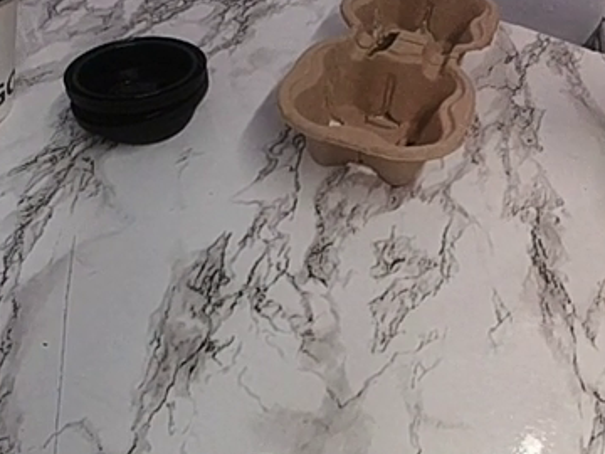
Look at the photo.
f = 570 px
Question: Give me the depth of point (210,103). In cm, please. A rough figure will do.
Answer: ~37 cm

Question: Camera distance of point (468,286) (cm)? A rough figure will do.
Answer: ~28 cm

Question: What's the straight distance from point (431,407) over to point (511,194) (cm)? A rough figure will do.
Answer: ~15 cm

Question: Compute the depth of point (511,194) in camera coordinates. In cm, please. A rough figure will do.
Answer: ~32 cm

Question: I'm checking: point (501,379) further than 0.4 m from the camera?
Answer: Nope

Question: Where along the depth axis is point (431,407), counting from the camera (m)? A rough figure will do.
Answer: ~0.24 m

